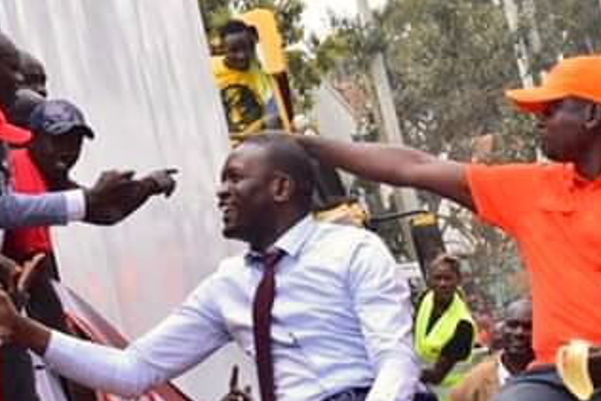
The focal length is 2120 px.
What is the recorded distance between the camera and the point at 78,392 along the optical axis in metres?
8.05

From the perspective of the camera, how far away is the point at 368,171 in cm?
650

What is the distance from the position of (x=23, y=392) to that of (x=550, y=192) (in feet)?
7.22

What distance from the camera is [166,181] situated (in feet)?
25.7

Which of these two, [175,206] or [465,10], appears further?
[465,10]

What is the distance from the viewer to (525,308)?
30.7ft

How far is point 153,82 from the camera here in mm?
10125

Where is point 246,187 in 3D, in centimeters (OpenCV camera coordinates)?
(-15, -4, 589)

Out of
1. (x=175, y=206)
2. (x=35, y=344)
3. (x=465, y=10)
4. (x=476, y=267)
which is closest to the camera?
(x=35, y=344)

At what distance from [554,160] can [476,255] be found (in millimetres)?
34057

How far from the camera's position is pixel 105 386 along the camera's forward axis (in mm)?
5895

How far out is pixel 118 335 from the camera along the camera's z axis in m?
8.16

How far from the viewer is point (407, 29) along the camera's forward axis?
1991 inches

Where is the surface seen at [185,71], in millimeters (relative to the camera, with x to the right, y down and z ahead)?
(-601, -675, 11047)

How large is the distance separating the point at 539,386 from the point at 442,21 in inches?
1646

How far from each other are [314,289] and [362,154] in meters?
0.86

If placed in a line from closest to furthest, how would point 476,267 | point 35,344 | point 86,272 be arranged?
point 35,344
point 86,272
point 476,267

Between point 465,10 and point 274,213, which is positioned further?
point 465,10

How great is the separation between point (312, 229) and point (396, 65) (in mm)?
42033

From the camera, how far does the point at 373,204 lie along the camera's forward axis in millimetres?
33206

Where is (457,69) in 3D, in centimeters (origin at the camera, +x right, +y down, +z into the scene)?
(339, -284, 4606)

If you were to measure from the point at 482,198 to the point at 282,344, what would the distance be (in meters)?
0.88
